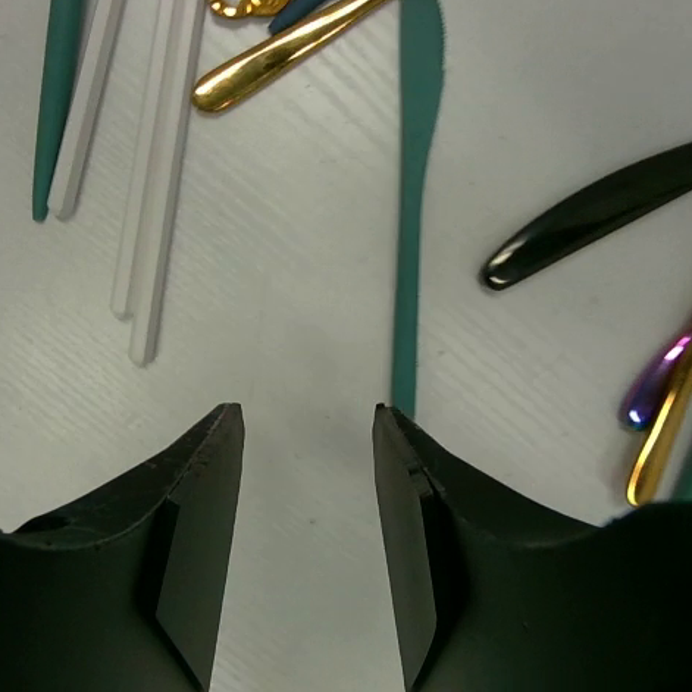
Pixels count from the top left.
To line the gripper up with the teal handle near column 50, row 100, it needs to move 0.079 m left.
The range from the camera to the teal handle near column 50, row 100 is 0.176 m.
